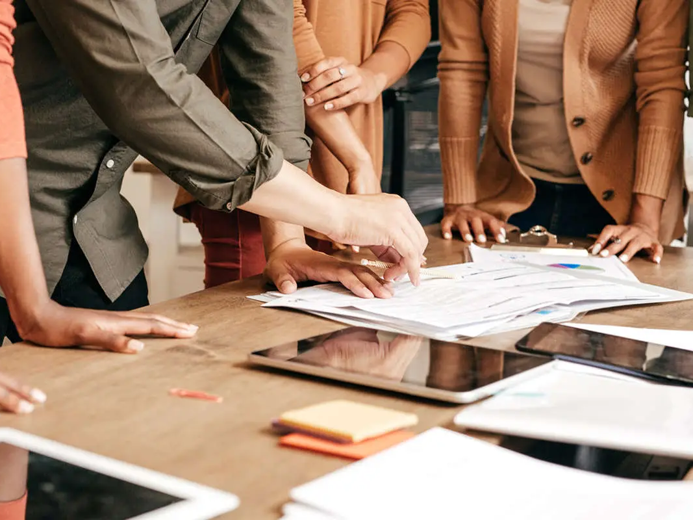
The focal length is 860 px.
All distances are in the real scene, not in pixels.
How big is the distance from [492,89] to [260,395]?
4.32 ft

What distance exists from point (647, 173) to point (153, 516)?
1.47 metres

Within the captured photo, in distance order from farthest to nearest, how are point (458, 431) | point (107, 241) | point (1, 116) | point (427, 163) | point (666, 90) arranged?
point (427, 163) → point (666, 90) → point (107, 241) → point (1, 116) → point (458, 431)

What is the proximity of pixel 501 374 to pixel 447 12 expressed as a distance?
134 cm

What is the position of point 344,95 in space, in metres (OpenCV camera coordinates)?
(0.00, -0.30, 1.56)

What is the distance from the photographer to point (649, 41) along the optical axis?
67.4 inches

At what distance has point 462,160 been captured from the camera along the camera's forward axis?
75.0 inches

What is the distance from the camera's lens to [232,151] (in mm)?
941

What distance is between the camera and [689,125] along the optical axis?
3.46 metres

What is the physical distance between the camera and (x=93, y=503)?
484 mm

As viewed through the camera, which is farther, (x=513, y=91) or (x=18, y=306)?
(x=513, y=91)

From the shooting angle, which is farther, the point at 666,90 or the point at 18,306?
the point at 666,90

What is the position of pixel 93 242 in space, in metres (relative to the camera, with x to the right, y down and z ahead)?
(-0.37, -0.03, 1.27)

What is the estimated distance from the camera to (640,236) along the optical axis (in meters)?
1.59

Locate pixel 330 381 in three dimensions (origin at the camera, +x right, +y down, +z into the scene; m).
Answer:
(-0.01, 0.11, 0.76)

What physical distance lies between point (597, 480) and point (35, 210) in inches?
35.9

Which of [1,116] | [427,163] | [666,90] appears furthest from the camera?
[427,163]

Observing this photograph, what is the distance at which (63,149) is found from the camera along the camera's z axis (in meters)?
1.18

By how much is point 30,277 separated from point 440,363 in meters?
0.42

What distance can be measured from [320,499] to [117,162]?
0.84 meters

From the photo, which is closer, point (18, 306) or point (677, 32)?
point (18, 306)

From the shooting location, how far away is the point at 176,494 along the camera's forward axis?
1.65 ft

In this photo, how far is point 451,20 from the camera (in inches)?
74.9
